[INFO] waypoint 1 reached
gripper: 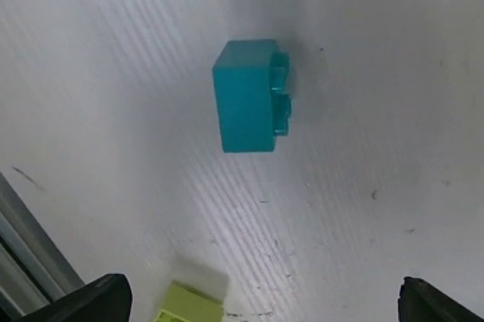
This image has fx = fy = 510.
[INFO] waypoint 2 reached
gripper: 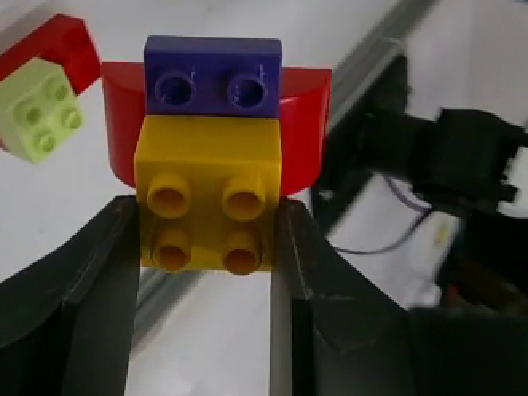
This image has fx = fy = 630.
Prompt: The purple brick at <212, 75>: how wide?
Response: 0.02 meters

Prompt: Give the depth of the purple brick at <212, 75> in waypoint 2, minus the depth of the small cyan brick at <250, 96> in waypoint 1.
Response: -0.03 meters

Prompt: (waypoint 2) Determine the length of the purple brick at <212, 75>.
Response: 0.03 meters

